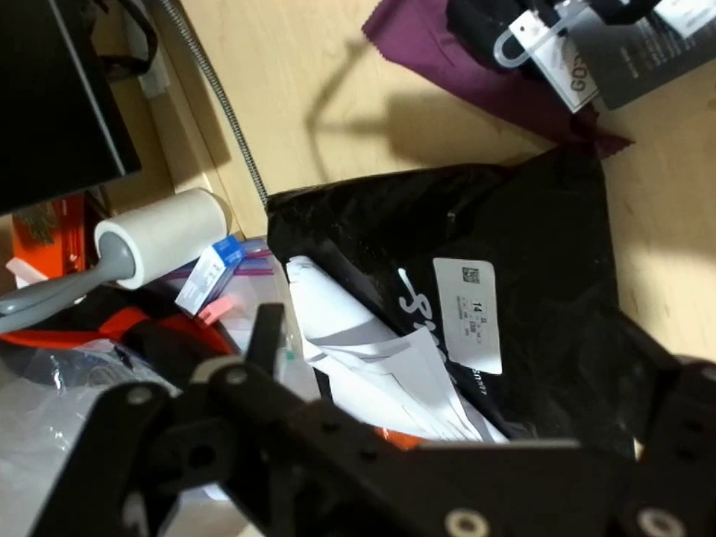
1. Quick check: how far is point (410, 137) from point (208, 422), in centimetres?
35.2 cm
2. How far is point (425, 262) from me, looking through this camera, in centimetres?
40.9 cm
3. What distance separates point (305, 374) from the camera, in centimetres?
57.0 cm
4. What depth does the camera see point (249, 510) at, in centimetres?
10.7 cm
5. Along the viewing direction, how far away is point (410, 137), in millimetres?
428 mm
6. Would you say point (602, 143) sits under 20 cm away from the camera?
No
